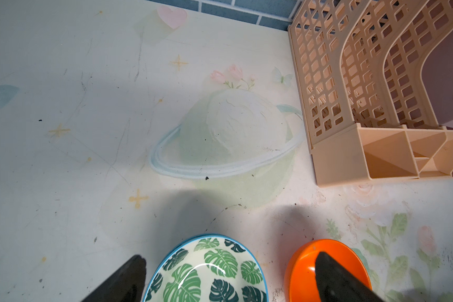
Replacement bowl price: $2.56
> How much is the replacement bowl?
The replacement bowl costs $2.56.
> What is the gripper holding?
Nothing
> alignment move for the leaf bowl at x=206, y=270?
Left 3 cm; down 12 cm
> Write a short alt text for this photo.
A leaf-patterned bowl, an orange round item and a beige rack sit on a pale table decorated with a ringed planet.
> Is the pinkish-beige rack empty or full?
The part of the rack in view looks empty.
> What is the projected distance from the fingertips to the leaf bowl at x=206, y=270 along the approach direction?
7 cm
